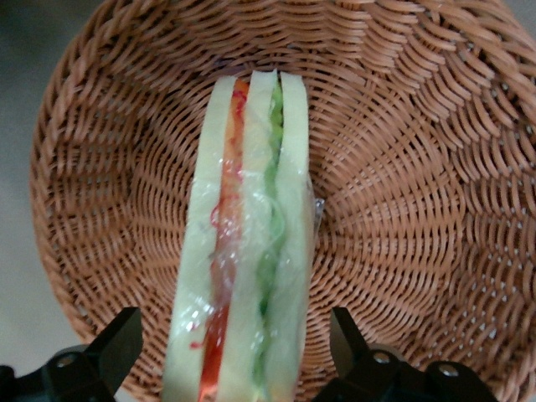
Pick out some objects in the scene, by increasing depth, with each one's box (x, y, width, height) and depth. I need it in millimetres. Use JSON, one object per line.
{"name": "wrapped sandwich", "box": [162, 71, 152, 331], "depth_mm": 127}
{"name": "brown wicker basket", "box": [30, 0, 506, 401], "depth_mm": 174}

